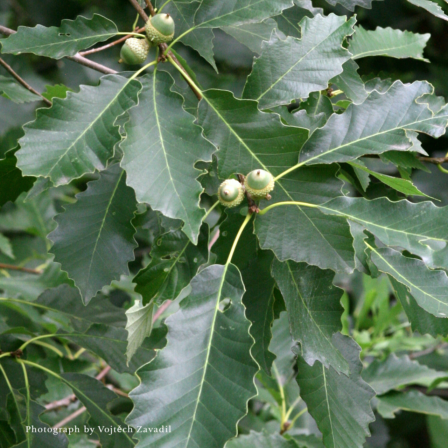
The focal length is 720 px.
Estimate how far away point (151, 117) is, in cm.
44.5
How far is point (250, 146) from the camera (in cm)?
45.7
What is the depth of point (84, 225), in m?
0.493
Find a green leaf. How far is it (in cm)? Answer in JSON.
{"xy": [166, 153], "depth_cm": 43.2}
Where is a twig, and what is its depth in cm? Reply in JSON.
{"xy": [110, 44], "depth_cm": 48.9}
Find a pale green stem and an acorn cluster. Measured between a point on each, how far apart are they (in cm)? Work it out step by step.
Pale green stem: pixel (286, 204), depth ≈ 45.3 cm
Acorn cluster: pixel (250, 185), depth ≈ 44.3 cm
Gap in the image plane ≈ 2.6 cm
Depth gap = 45.3 - 44.3 = 1.0 cm
Straight-line distance = √(gap in the image plane² + depth gap²) = √(2.6² + 1.0²) = 2.8 cm
